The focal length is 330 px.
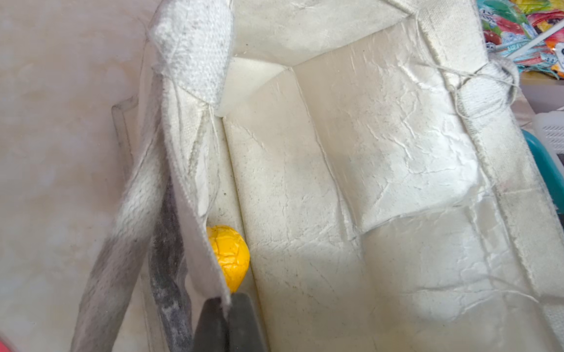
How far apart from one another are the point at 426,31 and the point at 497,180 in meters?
0.105

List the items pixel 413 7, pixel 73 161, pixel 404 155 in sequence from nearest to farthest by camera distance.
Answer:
pixel 413 7 → pixel 404 155 → pixel 73 161

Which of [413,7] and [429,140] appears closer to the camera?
[413,7]

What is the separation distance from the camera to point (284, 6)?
7.54 inches

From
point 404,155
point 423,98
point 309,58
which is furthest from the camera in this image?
point 309,58

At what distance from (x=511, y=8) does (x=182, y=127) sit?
18.93 inches

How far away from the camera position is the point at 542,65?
16.28 inches

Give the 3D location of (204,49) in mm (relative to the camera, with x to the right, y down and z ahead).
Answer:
(-27, -41, 106)

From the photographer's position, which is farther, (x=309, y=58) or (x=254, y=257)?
(x=254, y=257)

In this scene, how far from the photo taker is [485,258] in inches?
10.02

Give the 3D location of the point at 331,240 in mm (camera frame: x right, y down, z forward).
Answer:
(41, 51, 314)

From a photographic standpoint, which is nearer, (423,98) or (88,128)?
(423,98)

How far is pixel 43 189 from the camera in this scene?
29.9 centimetres

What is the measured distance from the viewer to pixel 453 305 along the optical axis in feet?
0.860

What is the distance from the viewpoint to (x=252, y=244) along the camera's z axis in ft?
1.132

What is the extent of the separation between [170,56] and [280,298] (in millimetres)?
273

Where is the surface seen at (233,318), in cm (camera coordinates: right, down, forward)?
(-1.2, 3.2, 8.3)

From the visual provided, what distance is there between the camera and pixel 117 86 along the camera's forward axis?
371 mm

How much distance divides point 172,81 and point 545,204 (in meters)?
0.252

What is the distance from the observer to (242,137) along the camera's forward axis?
344 mm

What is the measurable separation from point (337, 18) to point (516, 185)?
0.156m

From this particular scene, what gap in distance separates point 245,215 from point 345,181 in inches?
4.25

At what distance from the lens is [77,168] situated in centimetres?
32.0
